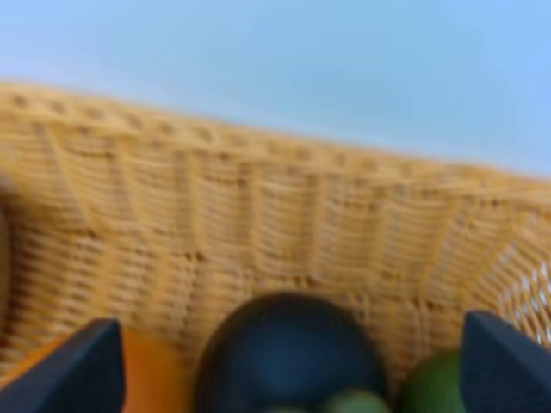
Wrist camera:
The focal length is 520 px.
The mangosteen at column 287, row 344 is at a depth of 6.6 in.
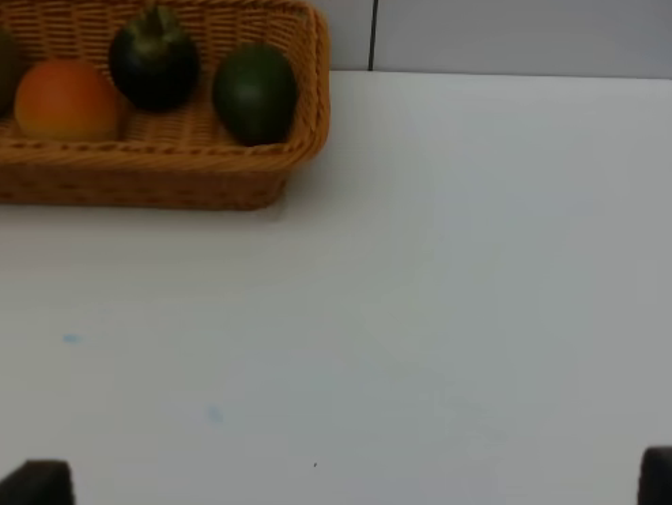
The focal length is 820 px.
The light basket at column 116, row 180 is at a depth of 20.4 in.
